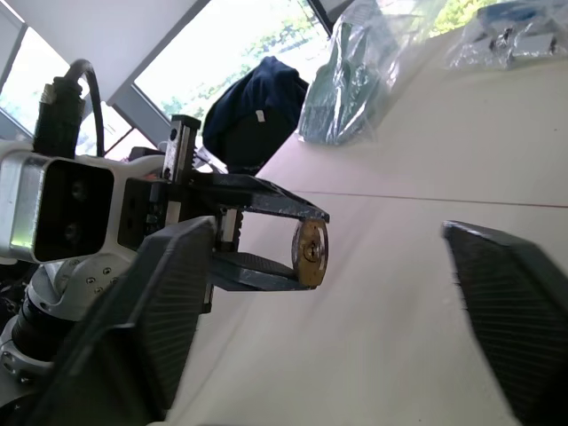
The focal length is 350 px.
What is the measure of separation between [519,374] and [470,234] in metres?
0.033

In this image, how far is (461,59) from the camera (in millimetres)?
406

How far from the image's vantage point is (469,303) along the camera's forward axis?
0.291 ft

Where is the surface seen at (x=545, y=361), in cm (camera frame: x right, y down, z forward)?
(4.8, 2.7, 6.2)

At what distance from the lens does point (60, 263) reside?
0.708 ft

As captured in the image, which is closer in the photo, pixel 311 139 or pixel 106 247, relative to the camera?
pixel 106 247

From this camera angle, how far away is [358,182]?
1.387ft

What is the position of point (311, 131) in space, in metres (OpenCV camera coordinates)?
(0.053, -0.131, 0.568)

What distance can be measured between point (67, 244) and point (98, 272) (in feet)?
0.301

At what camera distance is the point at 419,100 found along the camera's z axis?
44.6 centimetres

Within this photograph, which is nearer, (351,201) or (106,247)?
(106,247)

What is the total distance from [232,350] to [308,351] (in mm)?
109

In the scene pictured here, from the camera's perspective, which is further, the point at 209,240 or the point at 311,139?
the point at 311,139

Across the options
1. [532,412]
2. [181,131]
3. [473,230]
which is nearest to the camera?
[532,412]

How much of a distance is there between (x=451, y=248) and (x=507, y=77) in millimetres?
359

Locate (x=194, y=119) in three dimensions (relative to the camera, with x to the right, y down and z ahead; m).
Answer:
(-0.045, -0.050, 0.187)

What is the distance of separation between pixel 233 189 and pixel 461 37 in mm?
395

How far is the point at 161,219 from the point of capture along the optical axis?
0.173 m

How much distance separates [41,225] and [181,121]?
85 millimetres

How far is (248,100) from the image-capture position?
35.66 inches

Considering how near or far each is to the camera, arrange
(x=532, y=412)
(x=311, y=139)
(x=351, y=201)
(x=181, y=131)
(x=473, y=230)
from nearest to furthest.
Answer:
1. (x=532, y=412)
2. (x=473, y=230)
3. (x=181, y=131)
4. (x=351, y=201)
5. (x=311, y=139)

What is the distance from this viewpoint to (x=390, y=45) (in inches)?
19.43

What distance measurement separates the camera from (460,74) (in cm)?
42.2
